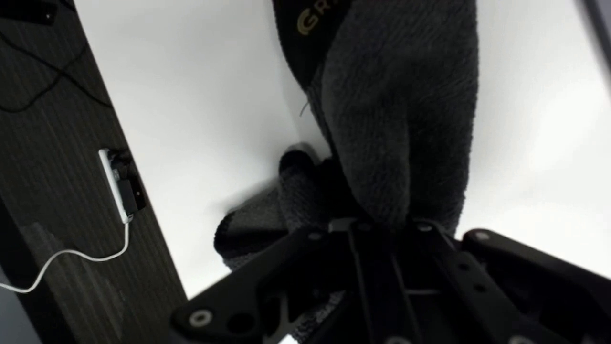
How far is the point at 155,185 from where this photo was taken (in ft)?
0.632

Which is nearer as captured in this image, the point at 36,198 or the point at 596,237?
the point at 596,237

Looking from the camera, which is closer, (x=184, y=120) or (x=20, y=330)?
(x=184, y=120)

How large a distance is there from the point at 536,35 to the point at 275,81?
117mm

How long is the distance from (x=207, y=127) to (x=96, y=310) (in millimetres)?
1315

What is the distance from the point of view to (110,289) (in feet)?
3.841

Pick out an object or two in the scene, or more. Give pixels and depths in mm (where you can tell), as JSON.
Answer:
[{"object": "towel", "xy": [405, 96], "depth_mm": 136}, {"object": "white table", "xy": [205, 96], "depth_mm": 176}, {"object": "white cord", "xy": [101, 259]}]

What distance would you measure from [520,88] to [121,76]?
19.2 centimetres

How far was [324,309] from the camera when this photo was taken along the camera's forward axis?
0.405ft

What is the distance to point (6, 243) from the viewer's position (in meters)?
1.112

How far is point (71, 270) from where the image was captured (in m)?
1.165

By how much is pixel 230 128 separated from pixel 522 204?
0.492 feet

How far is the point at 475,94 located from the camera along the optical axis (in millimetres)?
140

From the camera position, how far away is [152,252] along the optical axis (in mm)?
1111

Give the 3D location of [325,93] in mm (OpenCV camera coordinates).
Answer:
(7, -32, 139)

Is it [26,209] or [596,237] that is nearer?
[596,237]

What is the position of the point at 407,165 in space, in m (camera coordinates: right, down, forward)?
(0.039, -0.003, 0.136)

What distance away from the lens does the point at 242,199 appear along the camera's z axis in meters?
0.188
